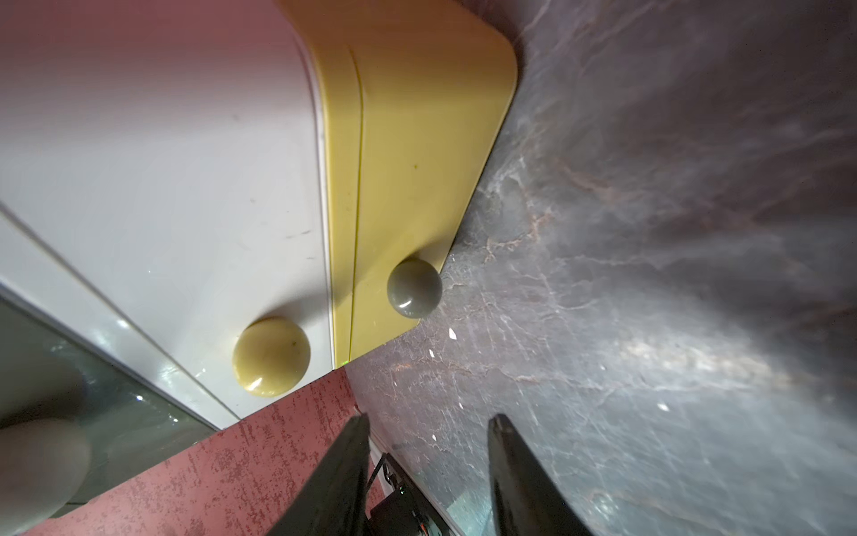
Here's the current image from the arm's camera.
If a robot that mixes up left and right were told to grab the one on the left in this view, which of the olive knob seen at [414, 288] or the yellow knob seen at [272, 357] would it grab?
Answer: the olive knob
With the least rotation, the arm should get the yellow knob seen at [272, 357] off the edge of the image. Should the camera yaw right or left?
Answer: right
